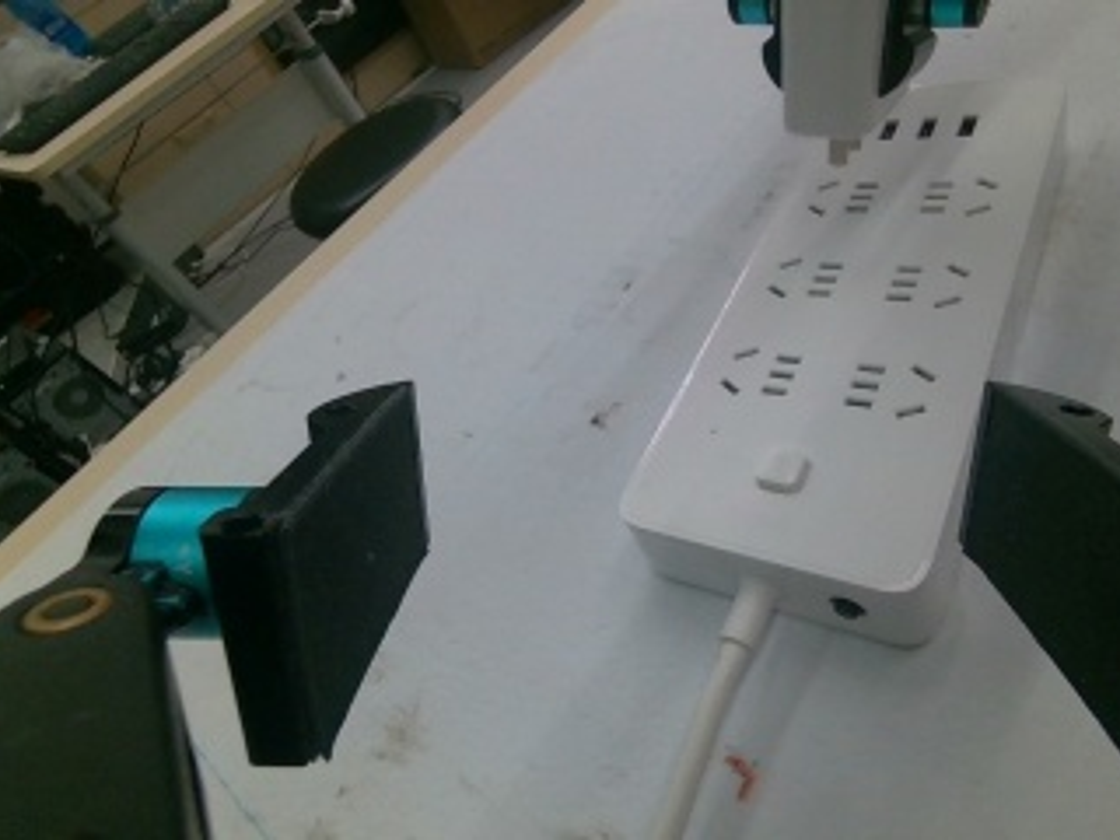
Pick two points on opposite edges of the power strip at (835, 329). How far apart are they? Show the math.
True size ≈ 8.6 cm
Edge pixels: (728, 302), (992, 369)
Size in the image = √((992 - 728)² + (369 - 302)²) = 272 px
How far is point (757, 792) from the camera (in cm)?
18.6
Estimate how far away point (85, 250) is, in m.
2.10
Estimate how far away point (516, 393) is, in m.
0.31
